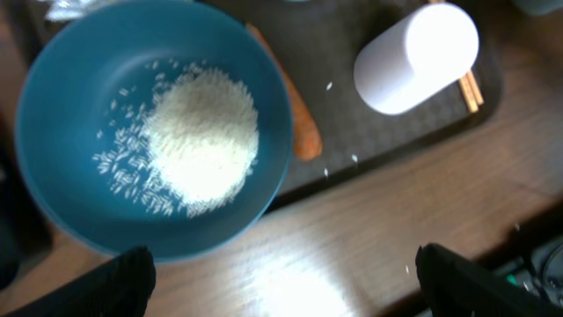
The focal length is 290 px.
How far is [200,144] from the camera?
259 millimetres

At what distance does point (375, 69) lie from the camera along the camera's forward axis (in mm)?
241

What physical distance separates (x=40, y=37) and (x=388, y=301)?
40.5cm

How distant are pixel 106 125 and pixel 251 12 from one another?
169mm

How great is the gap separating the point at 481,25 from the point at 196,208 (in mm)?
340

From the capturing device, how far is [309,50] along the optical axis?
10.81 inches

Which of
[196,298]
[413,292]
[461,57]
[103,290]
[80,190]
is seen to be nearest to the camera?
[103,290]

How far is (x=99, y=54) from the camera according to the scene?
244 mm

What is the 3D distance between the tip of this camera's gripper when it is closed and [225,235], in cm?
14.1

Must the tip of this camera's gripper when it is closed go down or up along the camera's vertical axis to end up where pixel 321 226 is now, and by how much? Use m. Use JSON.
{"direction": "down", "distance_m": 0.031}

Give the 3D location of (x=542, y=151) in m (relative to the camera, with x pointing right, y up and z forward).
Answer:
(0.275, 0.009, 0.300)

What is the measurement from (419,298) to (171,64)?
0.329 meters

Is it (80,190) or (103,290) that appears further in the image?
(80,190)

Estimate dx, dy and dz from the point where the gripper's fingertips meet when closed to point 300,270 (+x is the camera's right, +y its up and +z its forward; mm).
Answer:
(17, -72, 176)

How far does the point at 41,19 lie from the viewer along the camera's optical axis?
0.251 metres

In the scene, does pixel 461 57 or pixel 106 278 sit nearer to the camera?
pixel 106 278

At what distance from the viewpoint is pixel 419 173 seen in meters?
0.285

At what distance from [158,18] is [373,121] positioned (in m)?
0.213

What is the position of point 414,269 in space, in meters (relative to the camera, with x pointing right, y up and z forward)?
(0.131, -0.110, 0.284)

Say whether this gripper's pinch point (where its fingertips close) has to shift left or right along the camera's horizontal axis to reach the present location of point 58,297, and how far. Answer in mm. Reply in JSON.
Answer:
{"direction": "left", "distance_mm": 47}

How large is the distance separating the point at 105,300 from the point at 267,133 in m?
0.193

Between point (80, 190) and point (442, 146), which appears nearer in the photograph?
point (80, 190)

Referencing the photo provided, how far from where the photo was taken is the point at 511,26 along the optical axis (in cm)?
29.8

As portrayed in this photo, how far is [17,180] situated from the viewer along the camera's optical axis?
24.3 centimetres

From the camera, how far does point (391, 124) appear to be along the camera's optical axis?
282 mm

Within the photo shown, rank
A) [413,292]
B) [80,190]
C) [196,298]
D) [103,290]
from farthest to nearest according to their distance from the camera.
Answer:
[413,292] → [196,298] → [80,190] → [103,290]

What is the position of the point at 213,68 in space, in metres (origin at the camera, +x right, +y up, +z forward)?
(-0.064, 0.083, 0.261)
